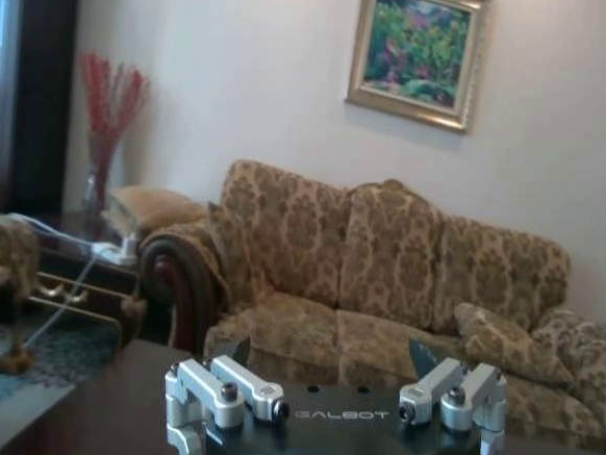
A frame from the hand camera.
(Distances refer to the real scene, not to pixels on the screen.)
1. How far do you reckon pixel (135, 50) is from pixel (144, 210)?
approximately 0.99 m
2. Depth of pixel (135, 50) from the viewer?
approximately 2.24 m
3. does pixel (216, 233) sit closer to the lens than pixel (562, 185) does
yes
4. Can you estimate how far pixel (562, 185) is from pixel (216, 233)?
approximately 2.14 m
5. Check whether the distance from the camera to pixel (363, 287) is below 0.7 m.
no
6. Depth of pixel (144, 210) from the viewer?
approximately 1.75 m
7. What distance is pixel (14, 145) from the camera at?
approximately 1.92 m
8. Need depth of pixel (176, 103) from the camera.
approximately 2.24 m
